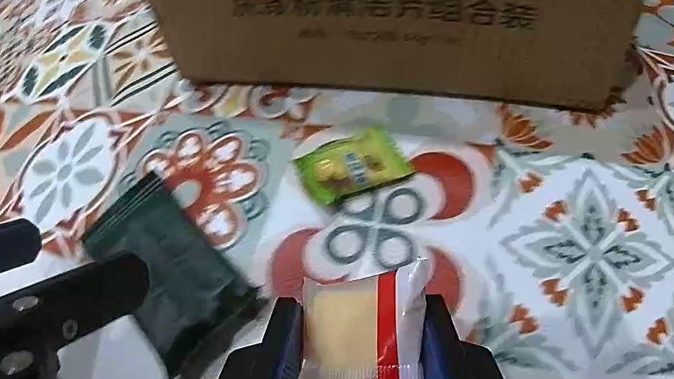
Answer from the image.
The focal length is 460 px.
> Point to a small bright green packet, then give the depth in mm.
x=353, y=171, 190 mm
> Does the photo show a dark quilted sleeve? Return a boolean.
false
